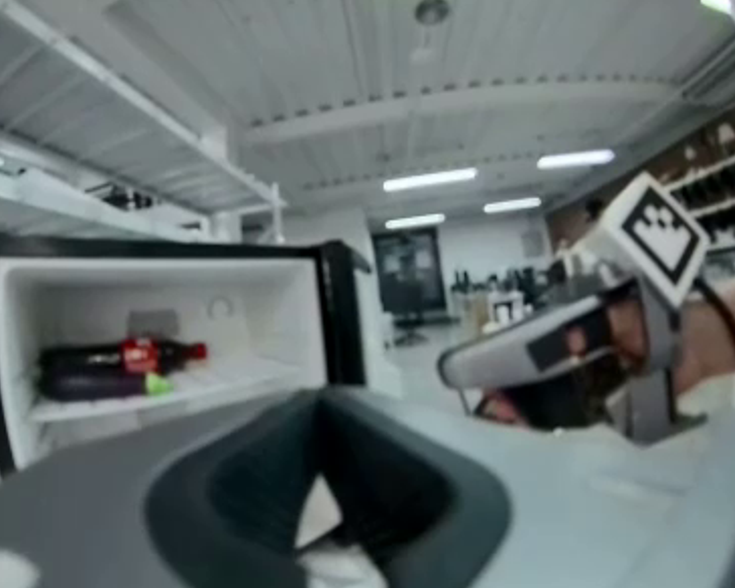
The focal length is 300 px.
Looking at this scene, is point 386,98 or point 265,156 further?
point 265,156

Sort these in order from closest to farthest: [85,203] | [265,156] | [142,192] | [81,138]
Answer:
[85,203]
[81,138]
[142,192]
[265,156]

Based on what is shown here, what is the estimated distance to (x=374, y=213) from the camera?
5113 millimetres

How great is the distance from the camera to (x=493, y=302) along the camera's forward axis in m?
4.743

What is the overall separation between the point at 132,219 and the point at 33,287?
0.605 m

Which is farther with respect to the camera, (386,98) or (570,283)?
(386,98)

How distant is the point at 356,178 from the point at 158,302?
4295mm

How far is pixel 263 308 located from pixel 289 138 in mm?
2641

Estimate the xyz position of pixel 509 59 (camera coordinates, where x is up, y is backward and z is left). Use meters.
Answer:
(1.900, -2.056, -1.301)

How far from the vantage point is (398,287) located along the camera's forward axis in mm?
5348

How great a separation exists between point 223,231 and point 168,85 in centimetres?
111.7

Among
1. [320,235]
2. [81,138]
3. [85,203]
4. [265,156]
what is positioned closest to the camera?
[85,203]

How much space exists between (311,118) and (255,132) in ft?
1.898

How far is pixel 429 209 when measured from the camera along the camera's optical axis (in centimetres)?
515.0

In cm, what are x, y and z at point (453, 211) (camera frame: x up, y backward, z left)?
(140.5, -518.3, -152.5)

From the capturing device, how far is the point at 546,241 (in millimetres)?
5457

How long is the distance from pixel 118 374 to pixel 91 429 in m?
0.184

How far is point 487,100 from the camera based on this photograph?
2457 mm

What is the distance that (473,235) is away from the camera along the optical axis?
5.378 m

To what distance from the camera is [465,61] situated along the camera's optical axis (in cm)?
205.6

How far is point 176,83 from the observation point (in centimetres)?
143.6

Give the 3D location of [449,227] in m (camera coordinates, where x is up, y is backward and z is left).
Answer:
(1.155, -5.356, -1.479)
